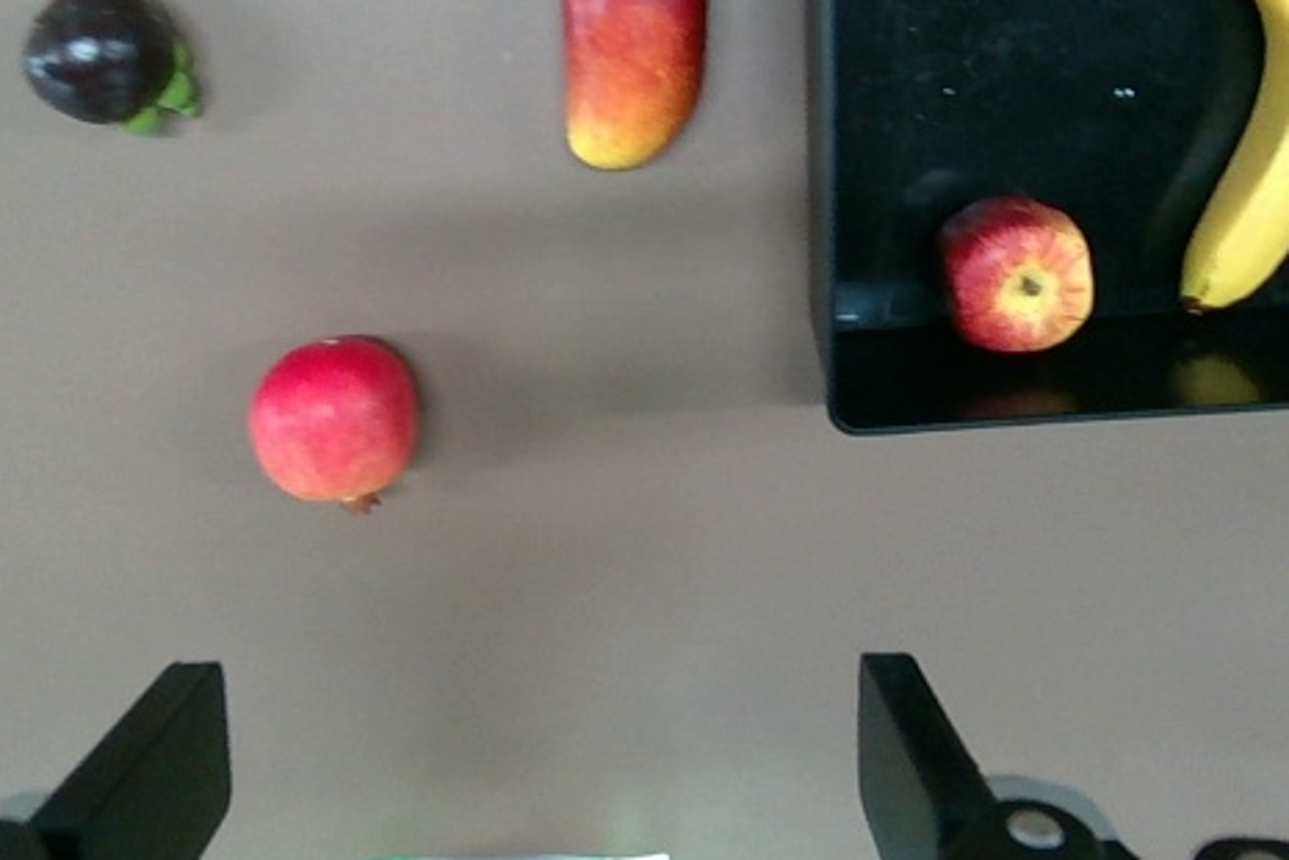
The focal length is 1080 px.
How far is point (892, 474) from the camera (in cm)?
56.9
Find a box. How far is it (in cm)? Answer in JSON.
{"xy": [1016, 37], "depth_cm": 49.8}
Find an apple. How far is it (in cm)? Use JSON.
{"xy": [1016, 266], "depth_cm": 47.2}
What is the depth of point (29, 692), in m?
0.613
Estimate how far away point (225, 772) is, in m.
0.152
